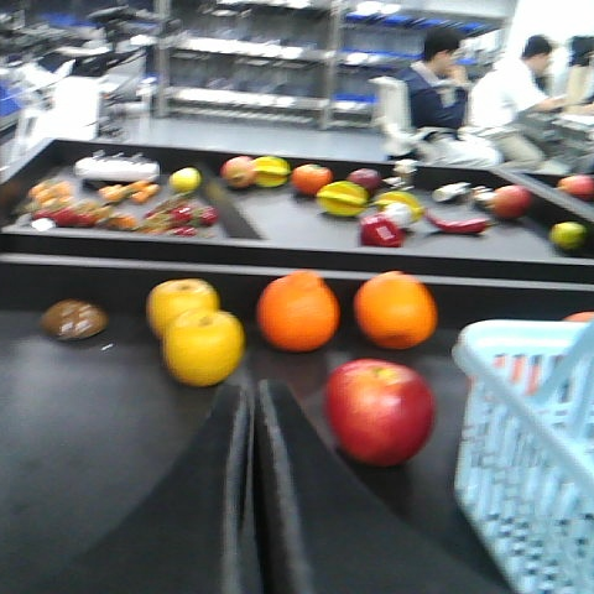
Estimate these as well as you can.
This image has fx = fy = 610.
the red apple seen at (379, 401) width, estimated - 9.6 cm.
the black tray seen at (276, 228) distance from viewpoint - 123.3 cm.
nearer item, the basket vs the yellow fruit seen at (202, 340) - The basket.
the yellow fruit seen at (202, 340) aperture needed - 8.9 cm.
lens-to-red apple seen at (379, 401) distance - 53.3 cm.
